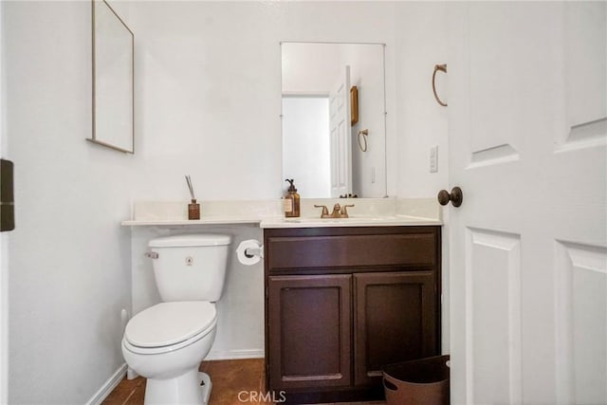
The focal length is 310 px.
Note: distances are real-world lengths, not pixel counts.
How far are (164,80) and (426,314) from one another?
72.1 inches

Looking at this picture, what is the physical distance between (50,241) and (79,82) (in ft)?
2.18

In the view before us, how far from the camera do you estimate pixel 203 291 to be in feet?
5.25

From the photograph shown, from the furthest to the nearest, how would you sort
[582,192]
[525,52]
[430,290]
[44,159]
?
[430,290] → [44,159] → [525,52] → [582,192]

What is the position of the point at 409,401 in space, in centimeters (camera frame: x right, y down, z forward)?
(38, 72, 113)

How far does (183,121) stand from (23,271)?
1.07 metres

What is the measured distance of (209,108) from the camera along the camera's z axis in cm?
182

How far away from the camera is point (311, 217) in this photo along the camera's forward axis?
181 centimetres

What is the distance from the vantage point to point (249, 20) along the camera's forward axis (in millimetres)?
1823

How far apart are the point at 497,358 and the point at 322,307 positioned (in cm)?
70

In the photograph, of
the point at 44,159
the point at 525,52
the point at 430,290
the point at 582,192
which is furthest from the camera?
the point at 430,290

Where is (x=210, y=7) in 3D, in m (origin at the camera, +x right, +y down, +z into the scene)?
(-0.54, -1.12, 1.80)

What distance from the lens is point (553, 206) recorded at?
22.8 inches

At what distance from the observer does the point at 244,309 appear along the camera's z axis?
1841mm

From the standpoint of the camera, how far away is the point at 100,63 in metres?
1.42

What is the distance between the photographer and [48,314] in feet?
3.67

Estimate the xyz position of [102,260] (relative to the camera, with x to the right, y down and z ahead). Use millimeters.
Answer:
(-946, 273, 1477)

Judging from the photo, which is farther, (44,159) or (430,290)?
(430,290)

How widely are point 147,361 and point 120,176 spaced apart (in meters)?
0.96

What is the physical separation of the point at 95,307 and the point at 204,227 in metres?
0.64

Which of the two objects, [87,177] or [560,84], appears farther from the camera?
[87,177]

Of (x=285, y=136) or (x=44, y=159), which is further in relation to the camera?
(x=285, y=136)

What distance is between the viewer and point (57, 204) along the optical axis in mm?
1170
